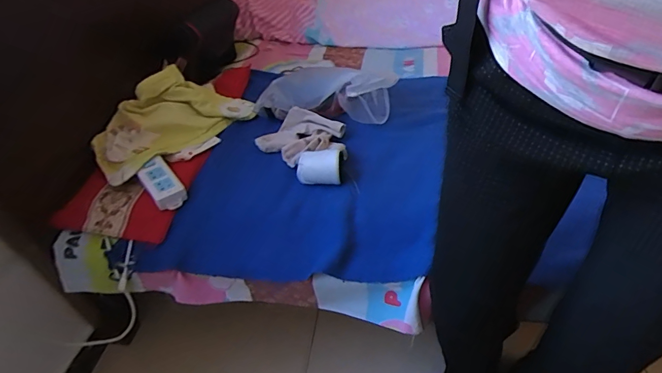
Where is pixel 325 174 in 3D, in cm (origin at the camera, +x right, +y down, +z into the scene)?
(-0.9, -2.4, 84.4)

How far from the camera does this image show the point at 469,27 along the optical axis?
398 mm

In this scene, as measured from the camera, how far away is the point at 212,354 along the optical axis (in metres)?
1.302

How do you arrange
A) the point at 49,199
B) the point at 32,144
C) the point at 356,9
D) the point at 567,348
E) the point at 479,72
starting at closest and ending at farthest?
the point at 479,72
the point at 567,348
the point at 32,144
the point at 49,199
the point at 356,9

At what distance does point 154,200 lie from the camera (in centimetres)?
84.3

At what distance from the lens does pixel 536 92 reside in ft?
1.242

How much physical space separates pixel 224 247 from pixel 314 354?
399 mm

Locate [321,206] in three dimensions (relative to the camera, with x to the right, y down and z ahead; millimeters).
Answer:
(-17, 42, 841)

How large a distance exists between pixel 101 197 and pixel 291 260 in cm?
41.4

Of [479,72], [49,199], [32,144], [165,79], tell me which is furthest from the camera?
[165,79]

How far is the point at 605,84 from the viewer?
288 mm

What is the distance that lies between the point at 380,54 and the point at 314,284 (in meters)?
0.846

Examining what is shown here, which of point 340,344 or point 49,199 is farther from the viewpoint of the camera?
point 340,344

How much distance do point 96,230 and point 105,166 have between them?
136mm

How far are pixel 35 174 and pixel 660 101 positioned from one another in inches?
36.93

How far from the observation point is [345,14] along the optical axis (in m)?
1.419

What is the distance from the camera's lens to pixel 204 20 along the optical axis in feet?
3.705

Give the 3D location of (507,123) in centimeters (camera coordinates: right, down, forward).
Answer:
(18.7, -6.7, 41.9)

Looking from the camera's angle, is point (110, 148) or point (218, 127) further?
point (218, 127)

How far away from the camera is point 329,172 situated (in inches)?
33.10

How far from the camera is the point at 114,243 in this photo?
83.1cm

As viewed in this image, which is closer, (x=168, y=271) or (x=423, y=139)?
(x=168, y=271)
